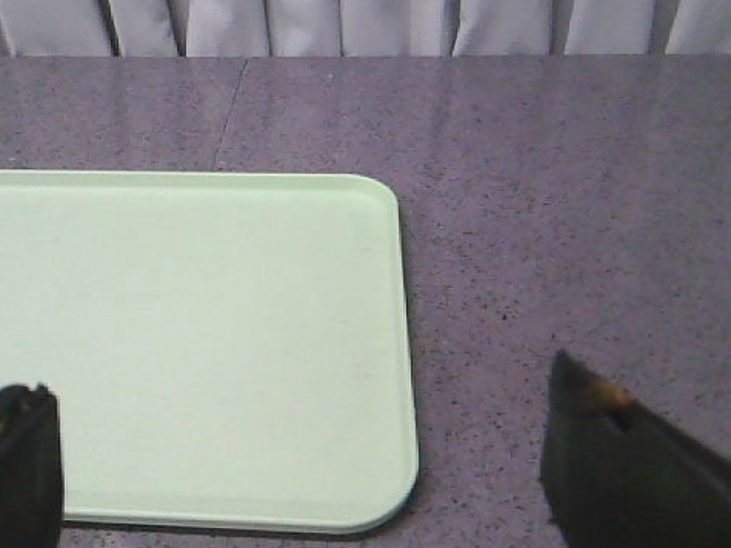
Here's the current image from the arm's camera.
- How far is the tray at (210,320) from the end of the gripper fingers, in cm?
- Looks like 30.1 centimeters.
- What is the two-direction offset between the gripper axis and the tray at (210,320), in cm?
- The gripper should go 4.4 centimeters to the left and 12.3 centimeters down.
